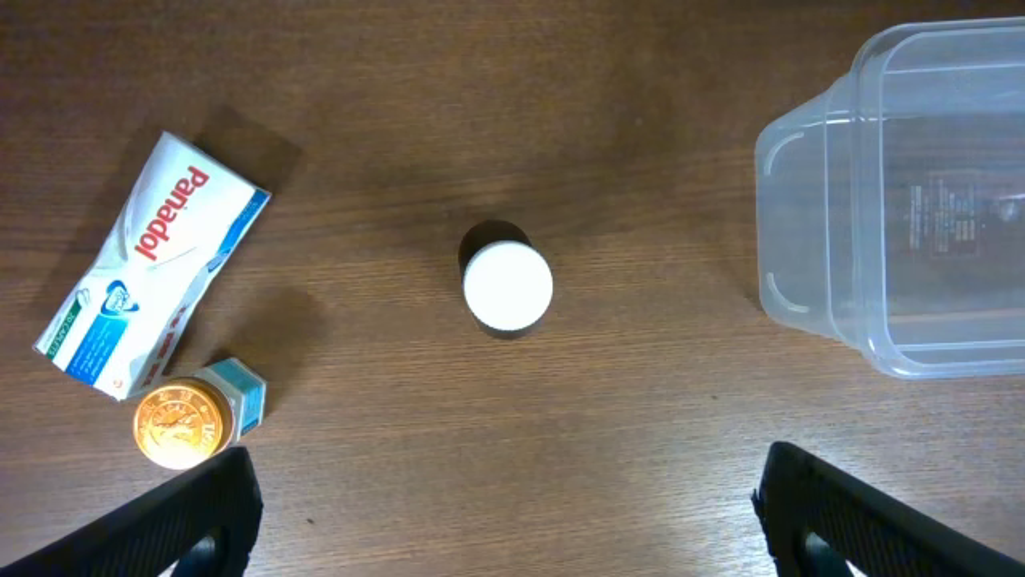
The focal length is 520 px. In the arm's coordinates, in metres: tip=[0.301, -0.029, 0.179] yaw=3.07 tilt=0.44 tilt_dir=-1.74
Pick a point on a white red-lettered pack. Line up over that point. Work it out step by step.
White red-lettered pack: at (189, 210)
Spot straight below the gripper: (496, 344)
Gap right in the image ≈ -0.146 m
Gap up in the image ≈ 0.067 m
Image right, in the arm's axes = (cos(yaw), sin(yaw)) = (cos(3.07), sin(3.07)) = (-0.997, 0.072)
Image up, in the arm's axes = (-sin(yaw), cos(yaw)) = (-0.072, -0.997)
Move = gap right × image right + gap up × image up = -0.146 × (-0.997, 0.072) + 0.067 × (-0.072, -0.997) = (0.141, -0.077) m
New position = tip + move = (0.301, -0.029) + (0.141, -0.077) = (0.442, -0.106) m
Distance to move = √(0.141² + (-0.077)²) = 0.161 m
Lined up before moving (within 0.02 m)? 0.161 ≥ 0.02, so no
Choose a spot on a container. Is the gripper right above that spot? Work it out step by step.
Container: at (940, 254)
Spot straight below the gripper: (496, 344)
Gap right in the image ≈ 0.257 m
Gap up in the image ≈ 0.055 m
Image right, in the arm's axes = (cos(yaw), sin(yaw)) = (cos(3.07), sin(3.07)) = (-0.997, 0.072)
Image up, in the arm's axes = (-sin(yaw), cos(yaw)) = (-0.072, -0.997)
Move = gap right × image right + gap up × image up = 0.257 × (-0.997, 0.072) + 0.055 × (-0.072, -0.997) = (-0.260, -0.036) m
New position = tip + move = (0.301, -0.029) + (-0.260, -0.036) = (0.041, -0.065) m
Distance to move = √((-0.260)² + (-0.036)²) = 0.262 m
Lined up (within 0.02 m)? 0.262 ≥ 0.02, so no
